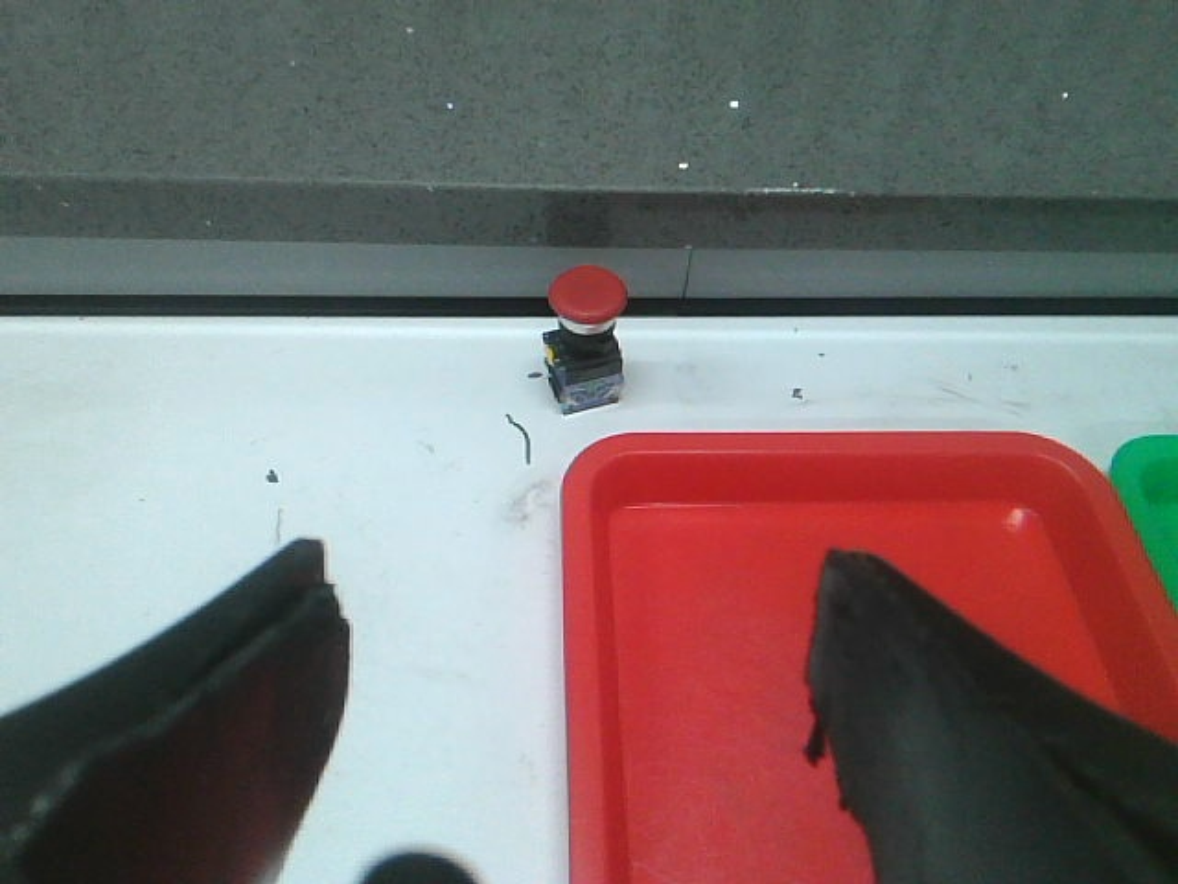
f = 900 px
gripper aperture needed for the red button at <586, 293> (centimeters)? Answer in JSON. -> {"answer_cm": 3.8}
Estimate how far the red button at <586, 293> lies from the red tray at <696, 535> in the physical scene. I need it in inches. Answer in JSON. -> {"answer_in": 5.1}
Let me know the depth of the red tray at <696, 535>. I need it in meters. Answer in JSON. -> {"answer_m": 0.437}
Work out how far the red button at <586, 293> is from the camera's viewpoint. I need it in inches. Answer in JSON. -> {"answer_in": 17.3}
